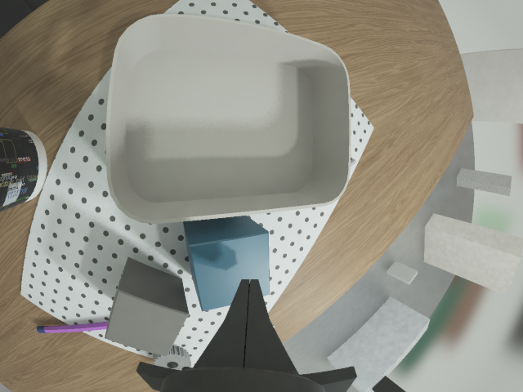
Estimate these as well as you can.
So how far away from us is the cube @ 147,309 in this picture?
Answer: The depth is 122 millimeters.
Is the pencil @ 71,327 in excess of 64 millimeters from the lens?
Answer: yes
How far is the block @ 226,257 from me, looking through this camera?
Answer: About 139 millimeters from the camera.
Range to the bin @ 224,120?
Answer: 174 millimeters or so.
